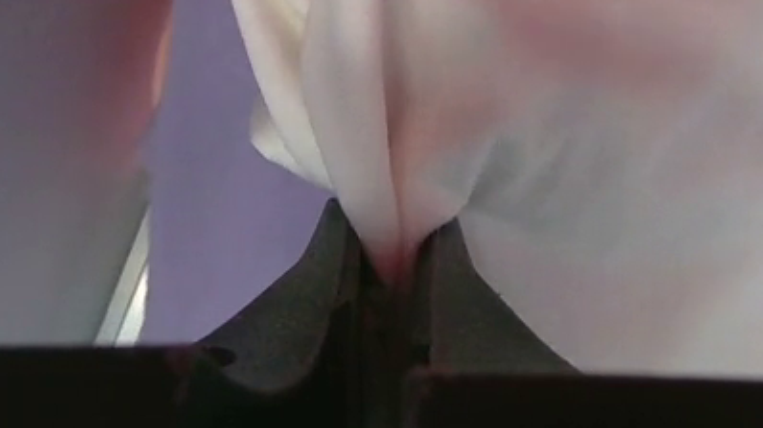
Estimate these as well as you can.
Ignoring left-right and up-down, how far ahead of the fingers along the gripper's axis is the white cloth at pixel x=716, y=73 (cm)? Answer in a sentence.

Along where the gripper points, the separation between its tips and the white cloth at pixel x=716, y=73 is 7 centimetres.

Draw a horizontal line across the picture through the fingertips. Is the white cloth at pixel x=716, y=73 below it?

No.

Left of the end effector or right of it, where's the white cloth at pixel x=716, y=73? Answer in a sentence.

To bring the tool in line with the white cloth at pixel x=716, y=73, nudge it right.

